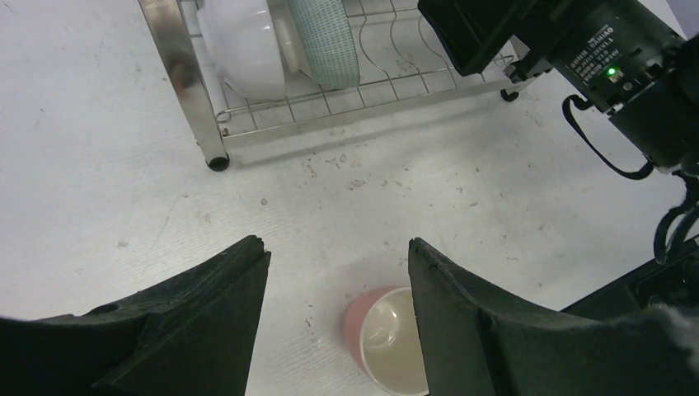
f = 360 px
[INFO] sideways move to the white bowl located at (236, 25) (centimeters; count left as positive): 8
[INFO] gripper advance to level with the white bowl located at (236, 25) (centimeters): 19
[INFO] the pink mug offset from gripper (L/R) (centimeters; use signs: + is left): -4
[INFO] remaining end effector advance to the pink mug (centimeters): 4
